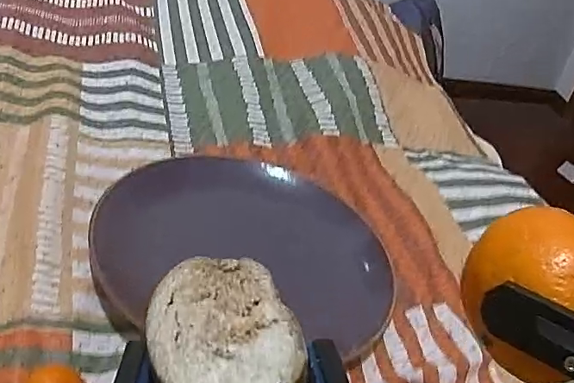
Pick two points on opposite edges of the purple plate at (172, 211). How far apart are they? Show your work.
True size ≈ 19.8 cm
Edges: (89, 228), (393, 275)
Apparent size = √((393 - 89)² + (275 - 228)²) = 308 px
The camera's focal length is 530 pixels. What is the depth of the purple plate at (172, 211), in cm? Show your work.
Depth = focal length × true size / apparent size = 530 × 19.8 / 308 = 34.1 cm
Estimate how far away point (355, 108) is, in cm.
49.2
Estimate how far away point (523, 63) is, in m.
1.880
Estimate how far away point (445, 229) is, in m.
0.401
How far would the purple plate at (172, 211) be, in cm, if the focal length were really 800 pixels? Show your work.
Depth = focal length × true size / apparent size = 800 × 19.8 / 308 = 51.4 cm
